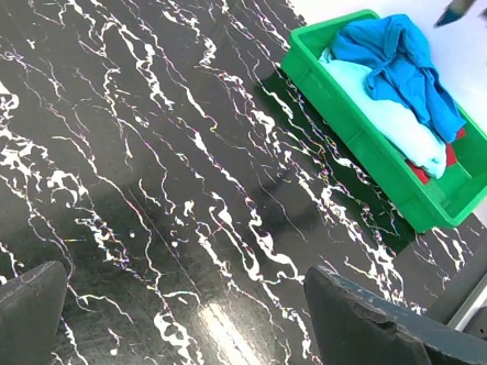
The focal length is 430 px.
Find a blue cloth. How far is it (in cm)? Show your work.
Pixel: (388, 44)
Endpoints: (357, 21), (457, 131)
Size in the image = √((457 - 357)² + (131 - 21)²) = 149 px
Real size ≈ 24.2 cm
Distance from the camera = focal length · real size / size in the image = 430 · 24.2 / 149 = 69.8 cm
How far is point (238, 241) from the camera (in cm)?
51.7
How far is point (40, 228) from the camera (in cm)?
43.5
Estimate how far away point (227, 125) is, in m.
0.595
